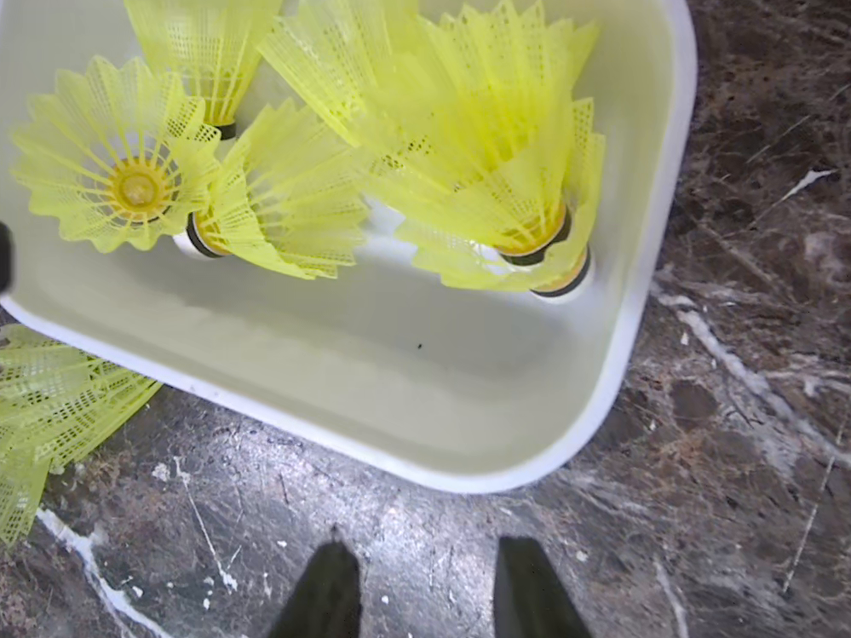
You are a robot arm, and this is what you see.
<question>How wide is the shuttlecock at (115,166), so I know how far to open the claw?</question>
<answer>2.7 inches</answer>
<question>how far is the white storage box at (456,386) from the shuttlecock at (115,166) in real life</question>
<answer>6.0 inches</answer>
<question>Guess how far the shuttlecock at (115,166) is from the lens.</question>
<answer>8.5 inches</answer>
